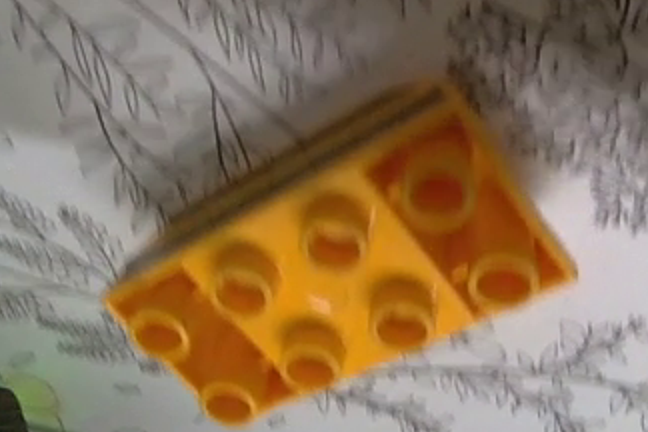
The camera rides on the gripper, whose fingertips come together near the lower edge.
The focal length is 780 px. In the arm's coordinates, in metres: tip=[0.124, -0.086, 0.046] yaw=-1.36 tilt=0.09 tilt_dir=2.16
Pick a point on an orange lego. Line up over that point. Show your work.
Orange lego: pixel (377, 239)
Where the gripper would land: (396, 329)
Gap right in the image ≈ -0.002 m
Gap up in the image ≈ 0.013 m
Image right, in the arm's axes = (cos(yaw), sin(yaw)) = (cos(-1.36), sin(-1.36)) = (0.209, -0.978)
Image up, in the arm's axes = (-sin(yaw), cos(yaw)) = (0.978, 0.209)
Move = gap right × image right + gap up × image up = -0.002 × (0.209, -0.978) + 0.013 × (0.978, 0.209) = (0.012, 0.005) m
Target = tip + move = (0.124, -0.086) + (0.012, 0.005) = (0.136, -0.081) m
Distance to move = √(0.012² + 0.005²) = 0.013 m
Already lined up (within 0.02 m)? 0.013 < 0.02, so yes
